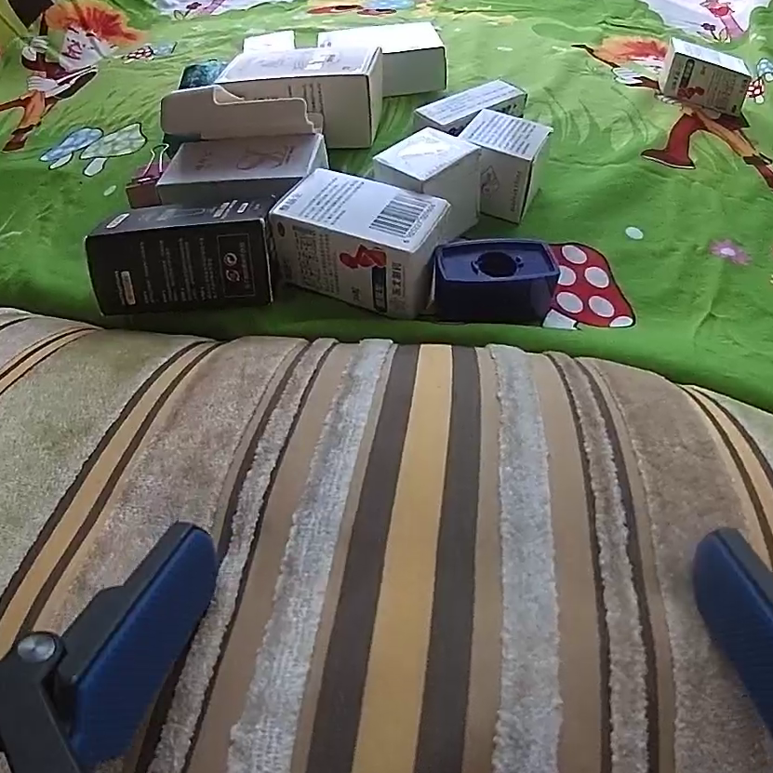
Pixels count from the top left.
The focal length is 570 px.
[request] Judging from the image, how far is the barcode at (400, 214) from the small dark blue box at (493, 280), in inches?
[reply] 1.9
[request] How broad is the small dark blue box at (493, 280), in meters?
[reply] 0.052
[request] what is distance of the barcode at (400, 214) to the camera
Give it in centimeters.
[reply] 23.0
